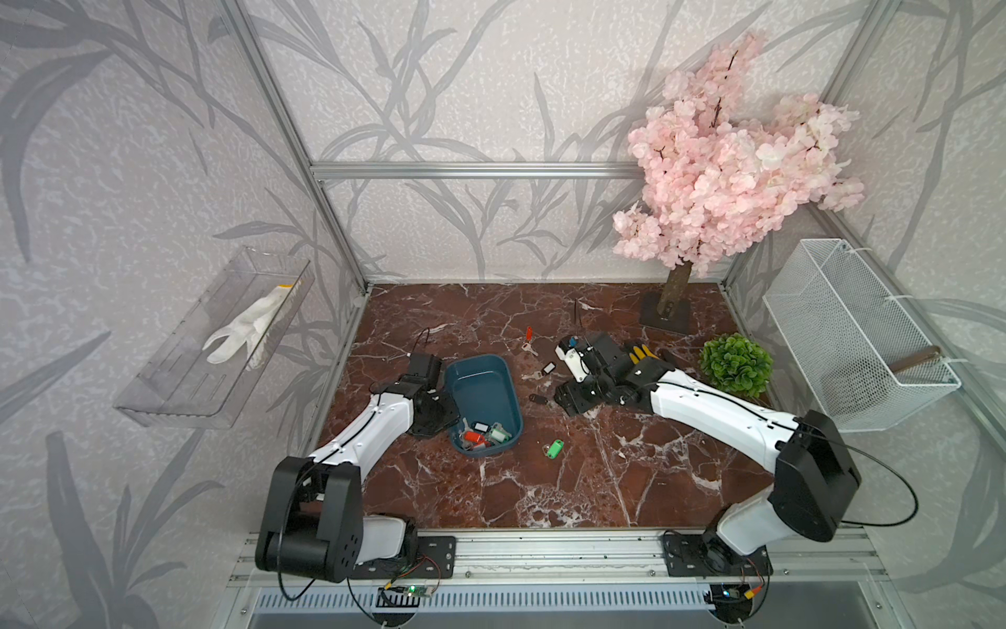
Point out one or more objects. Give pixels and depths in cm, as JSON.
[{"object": "green key tag with key", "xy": [553, 451], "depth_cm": 88.8}, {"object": "white glove on shelf", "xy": [253, 328], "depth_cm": 64.4}, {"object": "brush with wooden handle", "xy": [936, 352], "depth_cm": 60.6}, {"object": "white wire mesh basket", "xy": [873, 371], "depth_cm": 61.7}, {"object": "green artificial plant ball", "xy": [737, 359], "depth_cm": 87.7}, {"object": "pink blossom artificial tree", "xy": [720, 165], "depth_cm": 62.9}]
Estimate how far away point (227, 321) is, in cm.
71.7
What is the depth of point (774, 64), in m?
0.81
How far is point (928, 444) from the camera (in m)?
0.66
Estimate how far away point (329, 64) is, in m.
0.80
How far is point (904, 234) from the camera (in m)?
0.70
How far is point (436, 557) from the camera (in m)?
0.74
